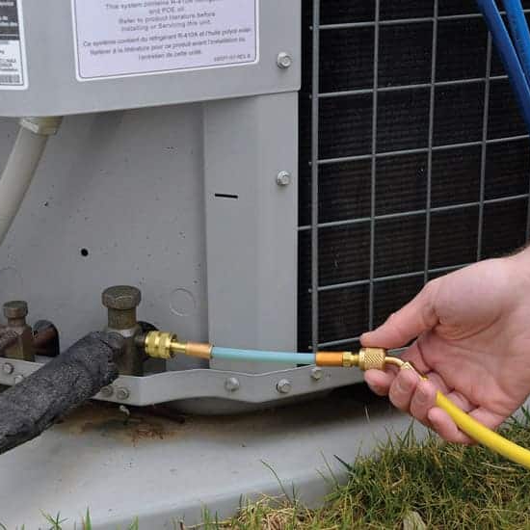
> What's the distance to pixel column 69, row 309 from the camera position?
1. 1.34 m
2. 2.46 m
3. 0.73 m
1. 1.34 m
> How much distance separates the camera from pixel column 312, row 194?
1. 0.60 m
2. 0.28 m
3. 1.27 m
3. 1.27 m
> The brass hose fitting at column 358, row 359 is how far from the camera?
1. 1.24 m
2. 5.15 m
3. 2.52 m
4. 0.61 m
1. 1.24 m
